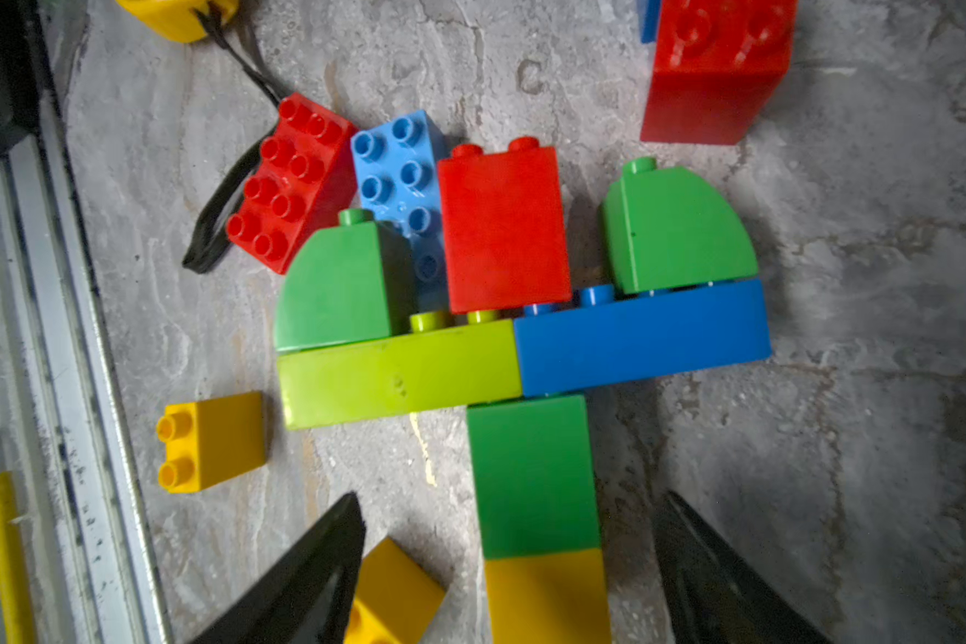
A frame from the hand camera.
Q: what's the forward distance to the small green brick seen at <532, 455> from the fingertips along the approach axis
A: 0.9 centimetres in the pointing direction.
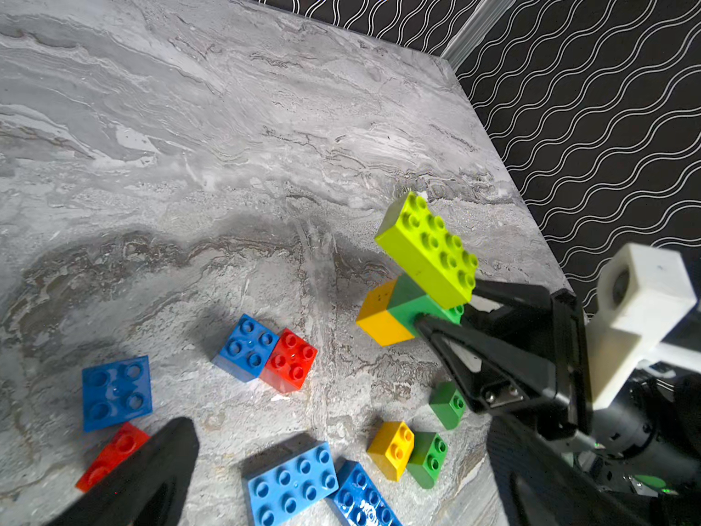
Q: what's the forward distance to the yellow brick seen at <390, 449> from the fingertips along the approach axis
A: 10.1 centimetres in the pointing direction.
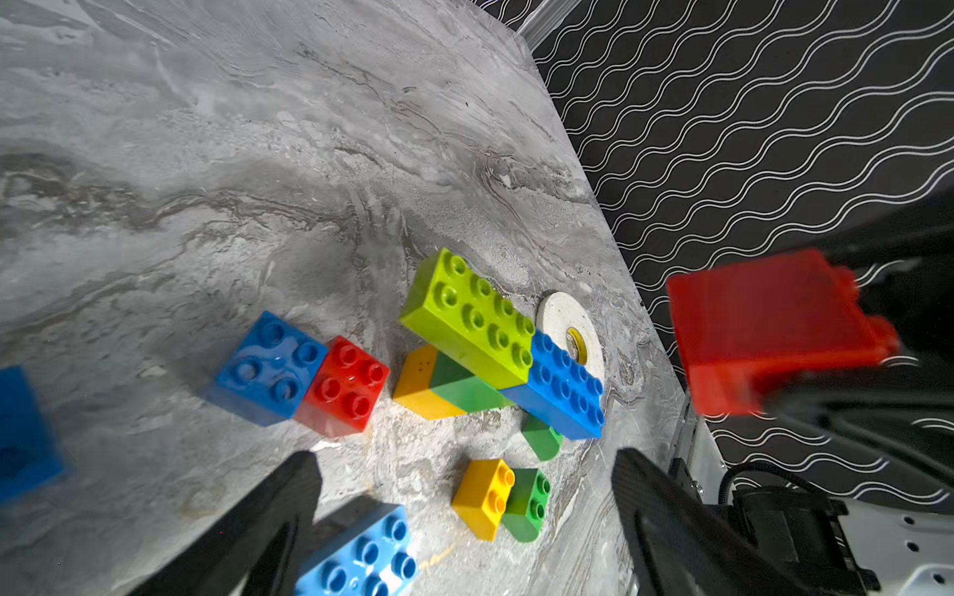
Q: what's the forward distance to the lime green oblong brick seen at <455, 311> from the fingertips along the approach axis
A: 5.7 centimetres in the pointing direction.
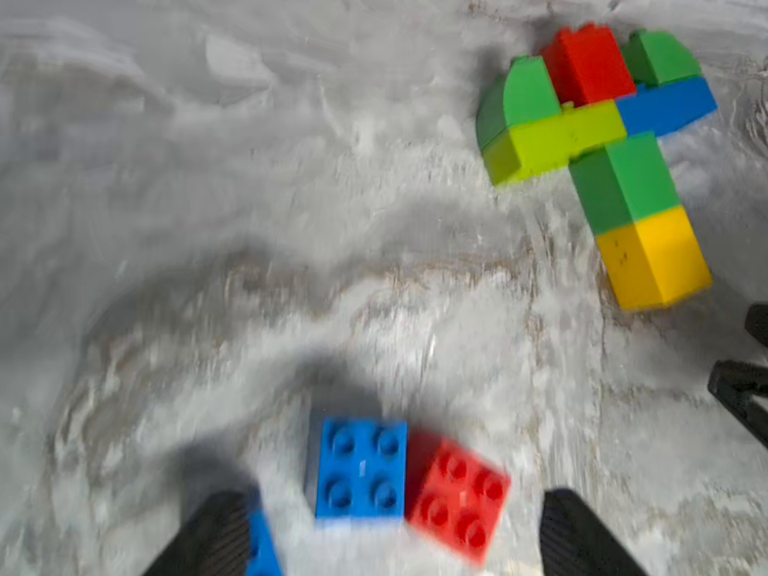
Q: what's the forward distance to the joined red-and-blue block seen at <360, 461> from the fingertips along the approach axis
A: 6.8 centimetres in the pointing direction.
